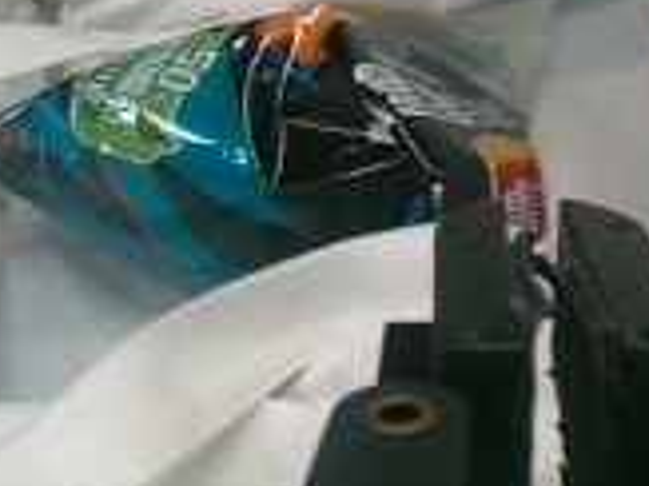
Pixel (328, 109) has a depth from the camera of 9.1 inches.
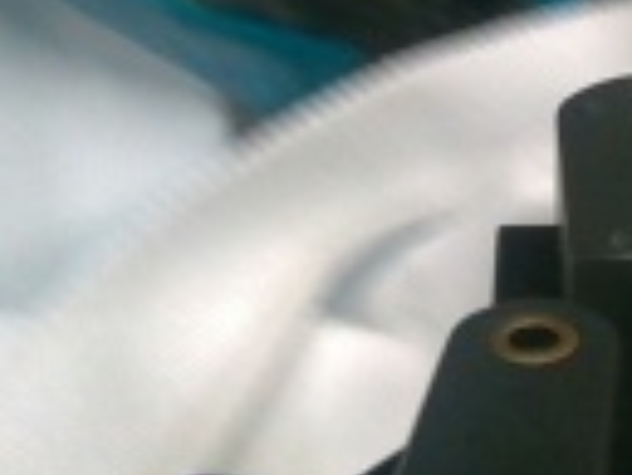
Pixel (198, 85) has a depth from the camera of 8.6 inches.
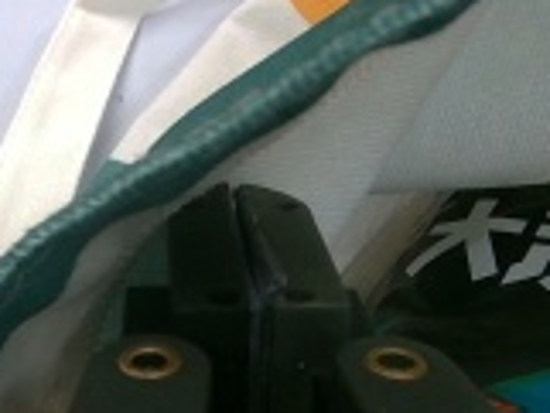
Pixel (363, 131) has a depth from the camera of 4.7 inches.
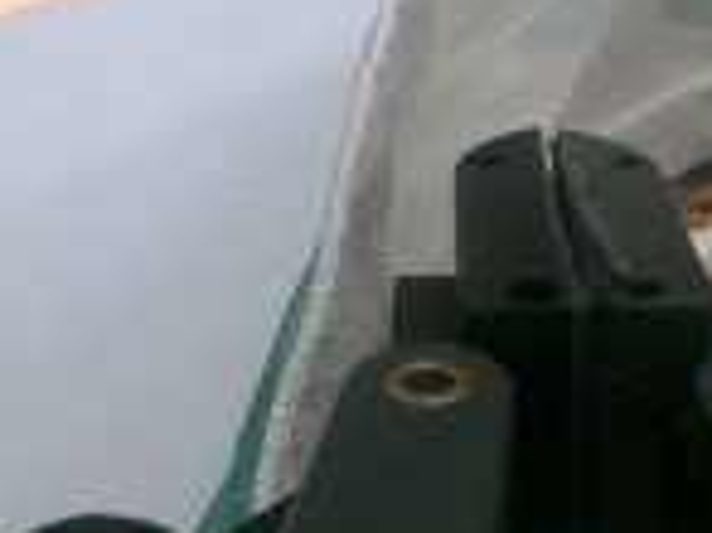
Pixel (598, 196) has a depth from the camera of 4.1 inches.
